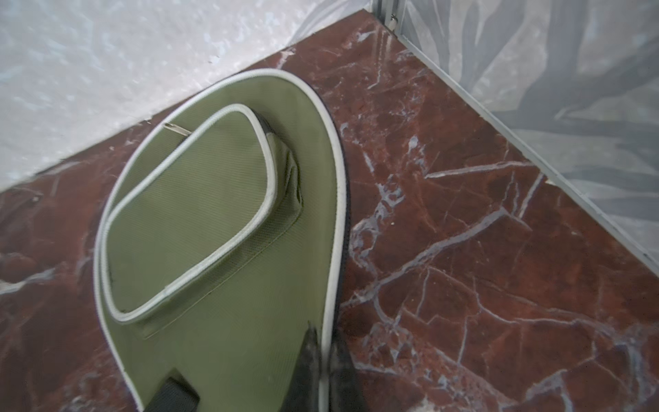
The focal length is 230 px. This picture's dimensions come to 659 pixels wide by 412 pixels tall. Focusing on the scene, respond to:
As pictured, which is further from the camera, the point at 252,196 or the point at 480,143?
the point at 480,143

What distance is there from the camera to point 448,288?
0.518 ft

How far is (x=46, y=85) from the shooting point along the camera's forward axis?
216mm

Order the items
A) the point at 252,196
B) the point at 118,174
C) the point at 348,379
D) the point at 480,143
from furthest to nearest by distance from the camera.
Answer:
1. the point at 118,174
2. the point at 480,143
3. the point at 252,196
4. the point at 348,379

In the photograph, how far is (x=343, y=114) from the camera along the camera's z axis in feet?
0.732

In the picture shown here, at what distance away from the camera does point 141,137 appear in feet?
0.786

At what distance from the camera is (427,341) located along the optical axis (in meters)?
0.148

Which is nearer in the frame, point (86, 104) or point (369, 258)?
point (369, 258)

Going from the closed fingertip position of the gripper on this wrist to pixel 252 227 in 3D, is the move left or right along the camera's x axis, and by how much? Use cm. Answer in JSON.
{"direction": "left", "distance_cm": 3.6}

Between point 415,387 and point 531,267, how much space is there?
10.9 cm

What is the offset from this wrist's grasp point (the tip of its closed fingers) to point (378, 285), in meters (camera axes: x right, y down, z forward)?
(0.039, 0.000, 0.067)

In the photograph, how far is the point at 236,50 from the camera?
27.2 centimetres

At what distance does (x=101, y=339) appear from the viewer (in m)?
0.170

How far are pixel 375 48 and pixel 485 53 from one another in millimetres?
113

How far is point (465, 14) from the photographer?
239mm

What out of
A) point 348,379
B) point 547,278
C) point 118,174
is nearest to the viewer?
point 348,379

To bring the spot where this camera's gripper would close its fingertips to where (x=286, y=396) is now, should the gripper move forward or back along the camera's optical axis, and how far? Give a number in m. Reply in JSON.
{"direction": "back", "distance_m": 0.032}

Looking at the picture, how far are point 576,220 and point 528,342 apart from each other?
0.092 meters

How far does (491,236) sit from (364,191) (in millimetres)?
97

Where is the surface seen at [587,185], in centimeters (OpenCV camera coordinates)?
(24.2, -1.9, 21.1)

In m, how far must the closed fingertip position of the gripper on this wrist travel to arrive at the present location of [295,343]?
0.024

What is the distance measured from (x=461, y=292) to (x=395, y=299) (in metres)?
0.045

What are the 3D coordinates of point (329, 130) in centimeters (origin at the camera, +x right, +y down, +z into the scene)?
(0.4, -3.2, 10.4)

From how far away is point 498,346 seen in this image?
0.143 m

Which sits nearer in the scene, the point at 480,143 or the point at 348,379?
the point at 348,379

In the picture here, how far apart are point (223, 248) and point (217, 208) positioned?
0.021 meters

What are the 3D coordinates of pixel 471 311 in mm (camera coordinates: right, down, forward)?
(98, 63, 152)
